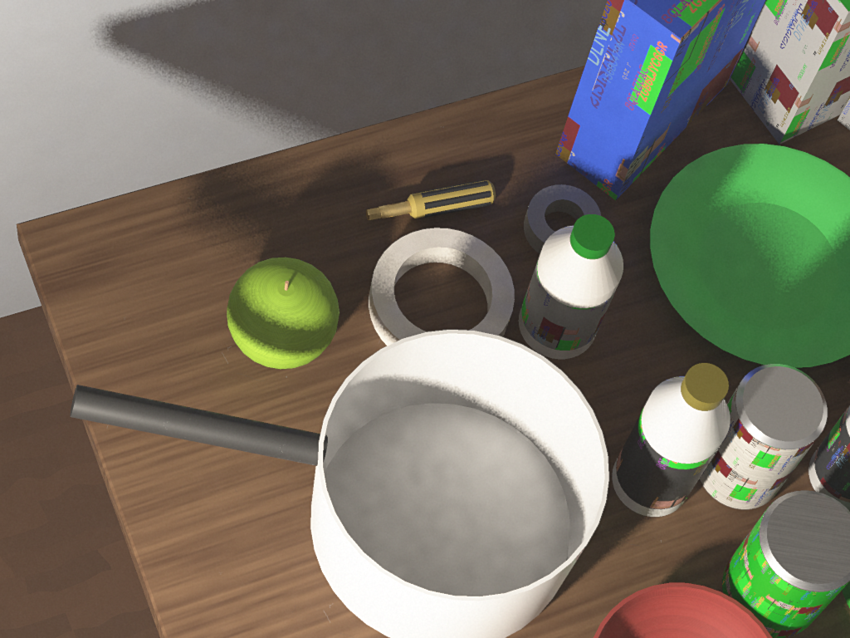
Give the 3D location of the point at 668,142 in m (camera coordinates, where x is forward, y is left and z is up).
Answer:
(1.620, -0.199, 0.144)

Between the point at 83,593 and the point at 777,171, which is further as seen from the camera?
the point at 83,593

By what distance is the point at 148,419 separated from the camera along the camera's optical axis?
51.88 inches

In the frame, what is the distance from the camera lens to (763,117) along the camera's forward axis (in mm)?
1646

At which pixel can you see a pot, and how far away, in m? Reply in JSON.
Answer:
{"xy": [429, 479], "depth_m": 1.464}

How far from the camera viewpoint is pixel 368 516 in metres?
1.445

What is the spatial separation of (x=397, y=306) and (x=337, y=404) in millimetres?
153

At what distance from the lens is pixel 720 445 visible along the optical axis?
4.713ft

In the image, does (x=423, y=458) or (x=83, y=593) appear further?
(x=83, y=593)

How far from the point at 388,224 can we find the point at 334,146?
0.268ft

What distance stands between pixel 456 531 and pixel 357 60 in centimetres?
75.7

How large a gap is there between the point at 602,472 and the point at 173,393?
33.1cm

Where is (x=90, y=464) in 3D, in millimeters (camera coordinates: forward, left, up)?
(2189, 368, -160)

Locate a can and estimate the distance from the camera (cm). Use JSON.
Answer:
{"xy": [765, 435], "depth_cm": 138.2}

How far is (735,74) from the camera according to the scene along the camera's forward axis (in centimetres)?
165.5

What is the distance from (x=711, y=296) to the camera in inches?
61.57

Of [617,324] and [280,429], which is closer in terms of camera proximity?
[280,429]

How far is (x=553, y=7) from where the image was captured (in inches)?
83.83

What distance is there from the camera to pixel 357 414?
56.99 inches
